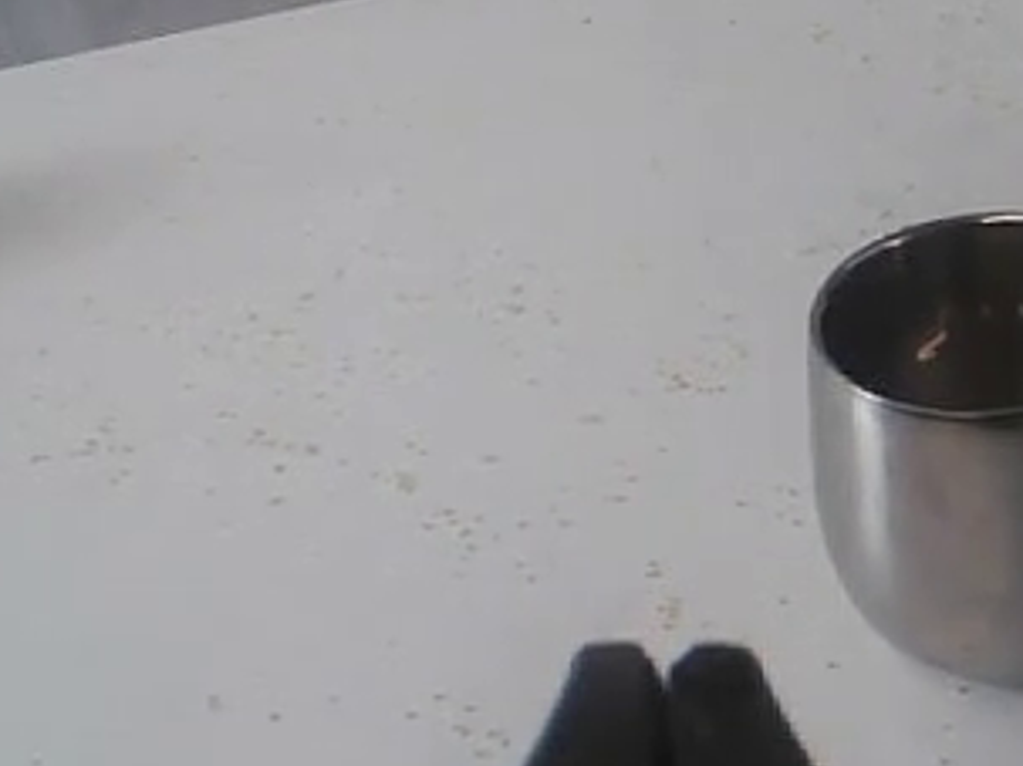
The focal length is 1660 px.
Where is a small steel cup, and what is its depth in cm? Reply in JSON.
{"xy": [1001, 450], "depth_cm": 28.3}
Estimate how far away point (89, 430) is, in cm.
46.0
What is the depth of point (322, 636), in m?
0.37
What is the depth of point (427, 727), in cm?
34.1
